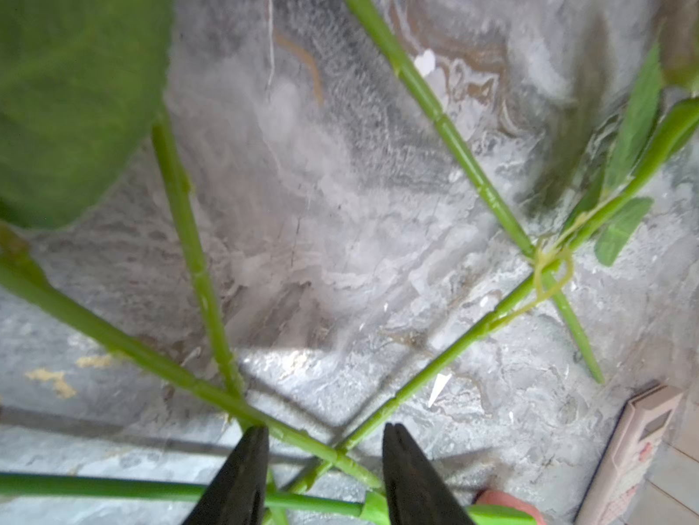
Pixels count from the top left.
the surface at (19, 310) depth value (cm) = 6.3
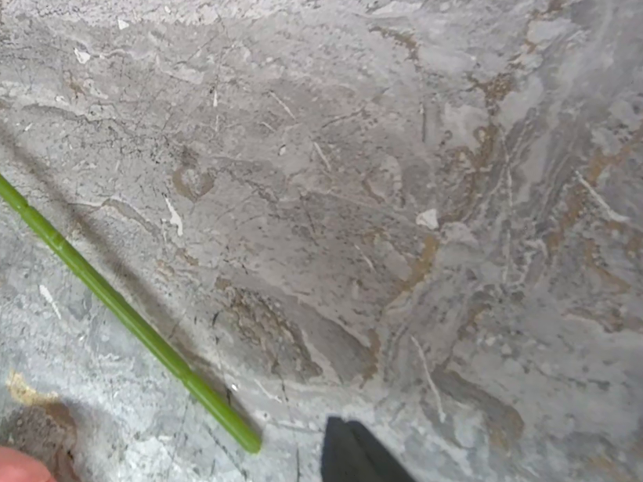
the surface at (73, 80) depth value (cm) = 17.8
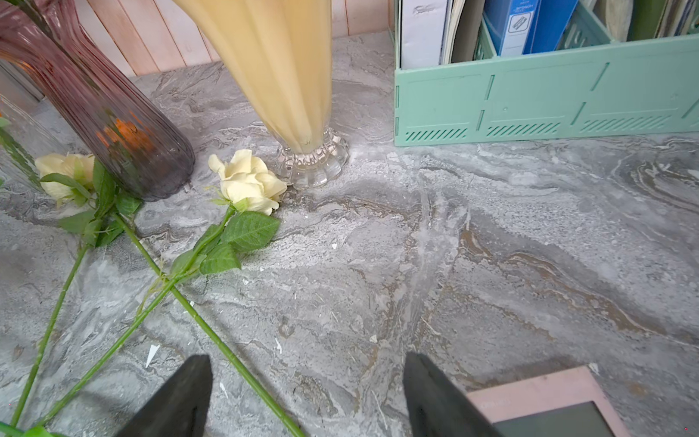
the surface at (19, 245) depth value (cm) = 35.1
